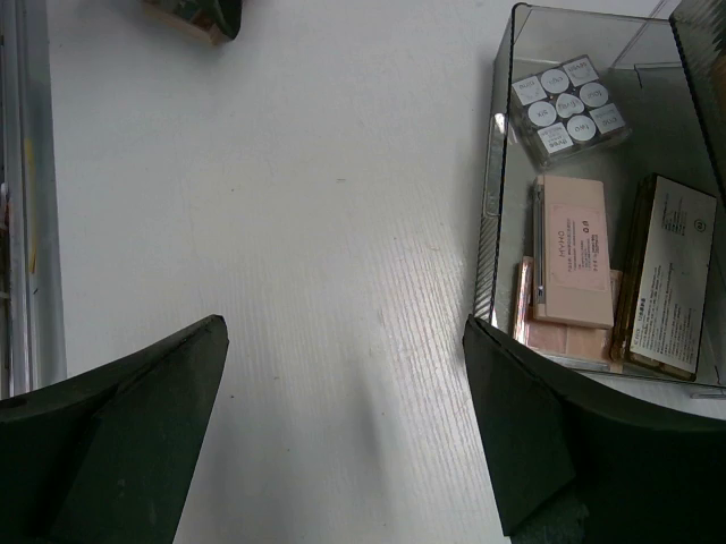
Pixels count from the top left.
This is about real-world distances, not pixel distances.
Pixel <449, 416> and pixel <501, 124>: distance? Tell me briefly.
Answer:
Around 188 mm, point to point.
Which one is more in the foreground, pixel <501, 124> or pixel <64, 493>? Answer in a sentence.
Answer:
Pixel <64, 493> is closer to the camera.
What's the depth to pixel <545, 465>? Answer in a sentence.
Answer:
It's roughly 87 mm from the lens.
Let me know the depth of pixel <24, 325>. Tell me briefly.
Answer:
Estimated at 292 mm.
How far back from the lens is pixel <511, 26>? Tell me briefly.
Answer:
Roughly 295 mm.
